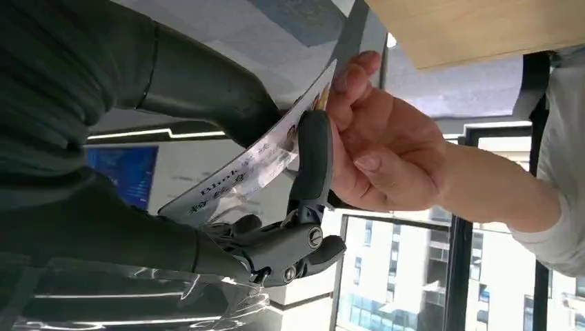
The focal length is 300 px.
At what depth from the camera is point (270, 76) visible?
258.9 centimetres

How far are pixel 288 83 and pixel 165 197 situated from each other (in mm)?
2982

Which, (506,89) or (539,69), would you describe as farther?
(506,89)

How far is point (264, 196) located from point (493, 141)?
248.2cm

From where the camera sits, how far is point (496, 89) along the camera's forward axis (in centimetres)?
226.6

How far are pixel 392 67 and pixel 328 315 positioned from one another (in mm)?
3081

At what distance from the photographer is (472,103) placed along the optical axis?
2.572m

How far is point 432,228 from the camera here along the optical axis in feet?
11.106

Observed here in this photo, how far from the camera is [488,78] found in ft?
6.896

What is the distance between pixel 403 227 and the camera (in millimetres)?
3581

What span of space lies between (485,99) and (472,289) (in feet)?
5.862

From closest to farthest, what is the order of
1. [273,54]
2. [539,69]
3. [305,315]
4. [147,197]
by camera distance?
[539,69]
[273,54]
[305,315]
[147,197]

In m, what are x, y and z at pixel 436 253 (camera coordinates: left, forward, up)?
(-1.607, 3.328, -0.962)

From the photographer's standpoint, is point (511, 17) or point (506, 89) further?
point (506, 89)

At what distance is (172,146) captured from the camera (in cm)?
474.5

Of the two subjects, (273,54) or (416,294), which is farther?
(416,294)

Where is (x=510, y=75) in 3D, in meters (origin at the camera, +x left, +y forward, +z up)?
(-1.495, 2.028, 0.634)

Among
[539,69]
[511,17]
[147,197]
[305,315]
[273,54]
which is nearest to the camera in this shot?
[511,17]

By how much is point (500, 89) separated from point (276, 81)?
179.0 cm

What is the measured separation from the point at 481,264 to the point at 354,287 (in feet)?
5.070

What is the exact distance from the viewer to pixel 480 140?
3.068 metres

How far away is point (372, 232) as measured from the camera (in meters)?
3.805

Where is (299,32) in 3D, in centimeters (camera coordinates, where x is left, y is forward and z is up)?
(-4.2, 185.6, 84.3)
